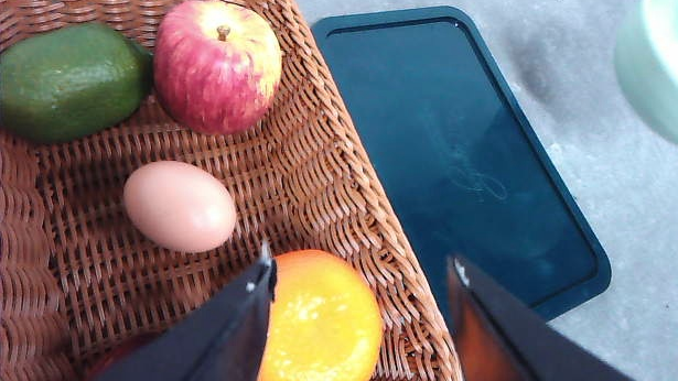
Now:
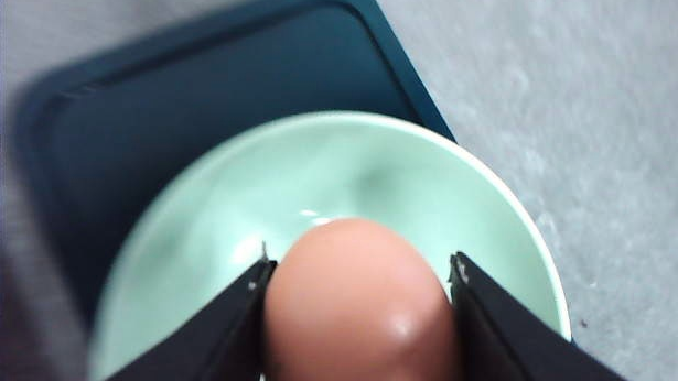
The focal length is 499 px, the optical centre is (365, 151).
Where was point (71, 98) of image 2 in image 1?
[337, 35]
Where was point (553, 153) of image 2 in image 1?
[560, 116]
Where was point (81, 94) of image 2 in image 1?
[341, 35]
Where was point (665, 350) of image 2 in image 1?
[617, 218]
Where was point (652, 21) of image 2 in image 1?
[605, 69]
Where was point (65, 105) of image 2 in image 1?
[334, 38]
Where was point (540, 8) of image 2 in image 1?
[551, 50]
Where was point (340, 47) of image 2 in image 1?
[458, 44]
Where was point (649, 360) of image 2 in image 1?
[609, 220]
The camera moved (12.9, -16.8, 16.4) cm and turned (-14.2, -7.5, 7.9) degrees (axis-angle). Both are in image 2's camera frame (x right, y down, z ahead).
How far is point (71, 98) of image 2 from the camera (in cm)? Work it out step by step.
In image 1: (337, 35)
Lens distortion: small
Corrected for the turn = (337, 35) rotated by (14.2, 7.5, -7.9) degrees = (377, -105)
Disparity in x = 377 - 71 = 306 px
Pixels from centre = 377 - 365 = 12 px
Depth = (focal length * move right - pixels from centre * move ahead) / disparity = (499 * 12.9 - 12 * 16.4) / 306 = (6437.1 - 196.8) / 306 = 6240.3 / 306 = 20.4 cm
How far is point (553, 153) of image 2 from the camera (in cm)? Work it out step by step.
In image 1: (560, 116)
Lens distortion: small
Corrected for the turn = (560, 116) rotated by (14.2, 7.5, -7.9) degrees = (638, -55)
Disparity in y = -55 - 153 = -208 px
Pixels from centre = -55 - 151 = -206 px
Depth = (focal length * move down - pixels from centre * move ahead) / disparity = (499 * (-16.8) - (-206) * 16.4) / (-208) = (-8383.2 - (-3378.4)) / (-208) = -5004.8 / (-208) = 24.1 cm
